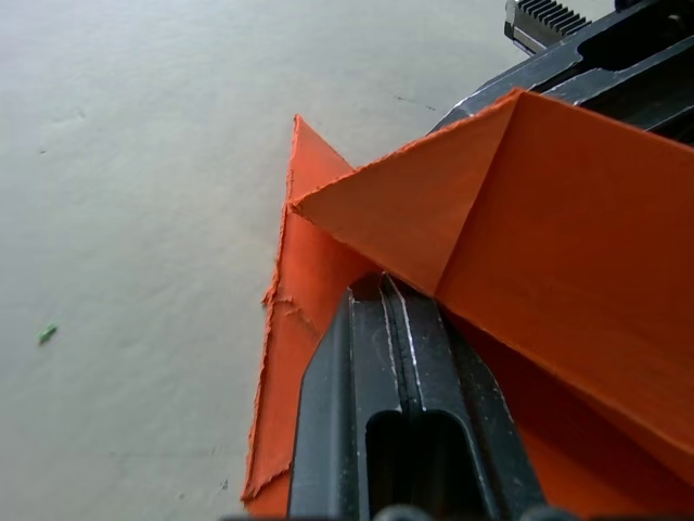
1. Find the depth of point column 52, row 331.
Approximately 3.6 inches.
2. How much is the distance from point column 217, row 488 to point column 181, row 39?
Approximately 5.5 inches.
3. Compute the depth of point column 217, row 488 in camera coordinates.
Approximately 3.1 inches.
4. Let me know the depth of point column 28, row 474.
Approximately 3.1 inches.
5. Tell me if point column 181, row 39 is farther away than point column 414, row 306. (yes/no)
Yes.
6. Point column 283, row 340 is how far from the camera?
Approximately 3.7 inches.
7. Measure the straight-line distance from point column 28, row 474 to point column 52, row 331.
Approximately 1.1 inches.
